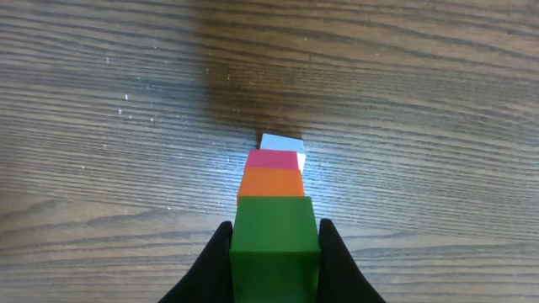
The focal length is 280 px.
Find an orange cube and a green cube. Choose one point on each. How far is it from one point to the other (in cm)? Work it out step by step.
Orange cube: at (266, 182), depth: about 11.4 cm
Green cube: at (274, 247), depth: about 8.1 cm
Offset across the image: about 1.6 cm
Depth offset = 11.4 - 8.1 = 3.3 cm
Total distance = sqrt(offset across the image^2 + depth offset^2) = sqrt(1.6^2 + 3.3^2) = 3.7 cm
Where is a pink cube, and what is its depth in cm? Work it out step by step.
Position in the image: (264, 158)
Opposite edges: (248, 158), (297, 160)
Apparent size = sqrt((297 - 248)^2 + (160 - 158)^2) = 49 px
Real size: about 2.4 cm
Distance from the camera = focal length * real size / apparent size = 280 * 2.4 / 49 = 13.7 cm
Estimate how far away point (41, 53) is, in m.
0.163
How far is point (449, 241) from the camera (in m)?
0.199
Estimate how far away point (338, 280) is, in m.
0.068
